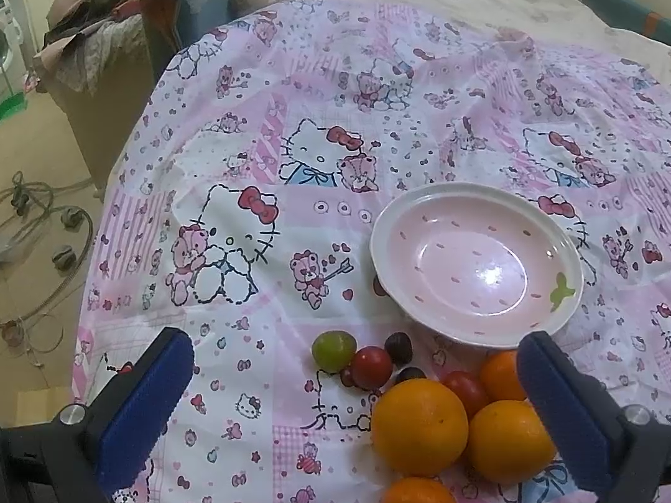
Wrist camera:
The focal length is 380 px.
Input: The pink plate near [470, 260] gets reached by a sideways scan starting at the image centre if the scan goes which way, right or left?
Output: right
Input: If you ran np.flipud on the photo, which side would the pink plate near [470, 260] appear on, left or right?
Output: right
